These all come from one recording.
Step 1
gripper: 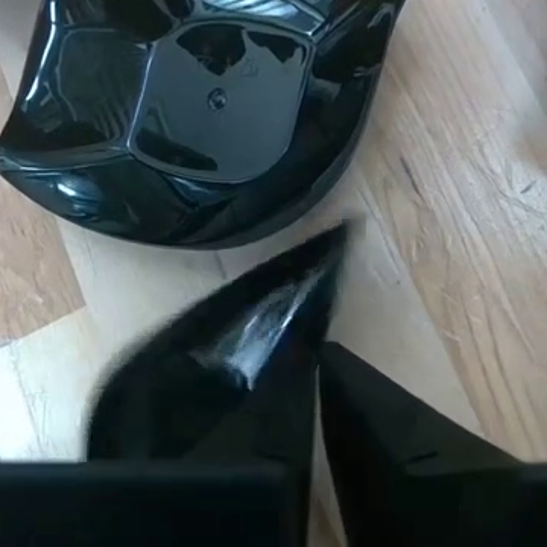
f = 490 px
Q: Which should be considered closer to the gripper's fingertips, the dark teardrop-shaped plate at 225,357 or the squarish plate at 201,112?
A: the dark teardrop-shaped plate
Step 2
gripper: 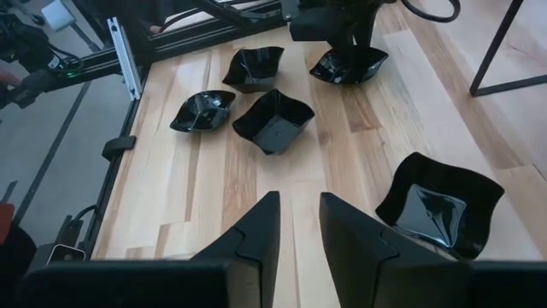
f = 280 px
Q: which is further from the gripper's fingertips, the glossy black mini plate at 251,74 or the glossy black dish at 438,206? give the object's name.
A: the glossy black mini plate
